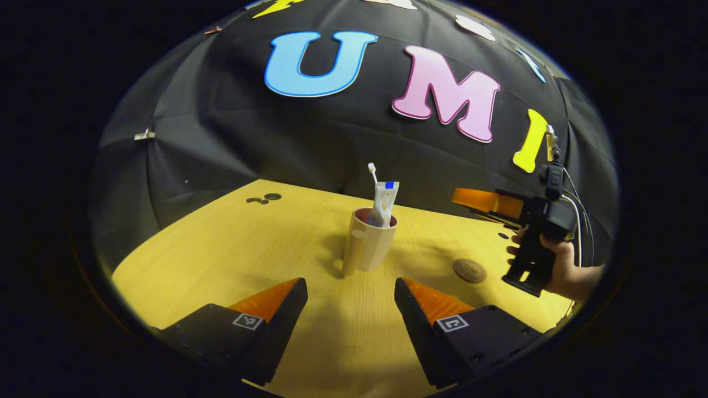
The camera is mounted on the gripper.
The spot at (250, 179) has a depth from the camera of 58.6 centimetres.
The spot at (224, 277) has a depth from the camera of 19.2 centimetres.
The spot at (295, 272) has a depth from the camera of 24.7 centimetres.
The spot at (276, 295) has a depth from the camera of 10.3 centimetres.
